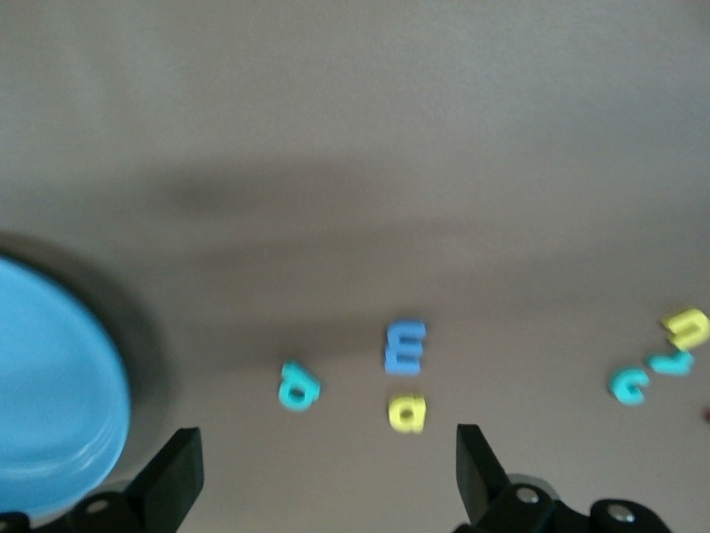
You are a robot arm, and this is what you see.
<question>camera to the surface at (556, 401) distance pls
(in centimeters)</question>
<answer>About 30.6cm</answer>
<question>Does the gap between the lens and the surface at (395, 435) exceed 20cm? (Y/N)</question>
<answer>Y</answer>
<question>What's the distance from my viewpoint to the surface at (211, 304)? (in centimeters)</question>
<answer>About 27.4cm</answer>
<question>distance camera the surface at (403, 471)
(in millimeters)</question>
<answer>About 323mm</answer>
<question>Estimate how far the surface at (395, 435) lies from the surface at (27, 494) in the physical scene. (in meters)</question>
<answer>About 0.263m</answer>
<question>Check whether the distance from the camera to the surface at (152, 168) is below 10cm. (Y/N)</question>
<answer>N</answer>
